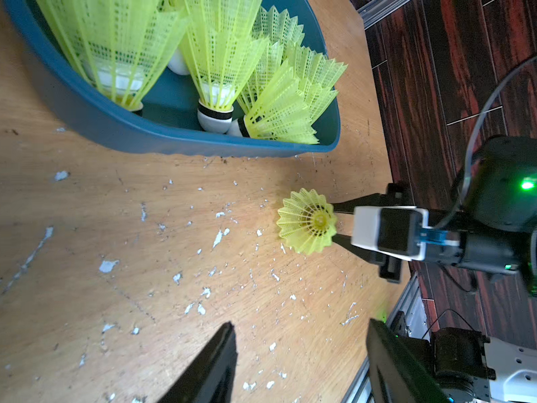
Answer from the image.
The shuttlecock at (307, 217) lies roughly 17 centimetres from the fingertips.
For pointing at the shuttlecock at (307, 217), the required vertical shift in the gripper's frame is down.
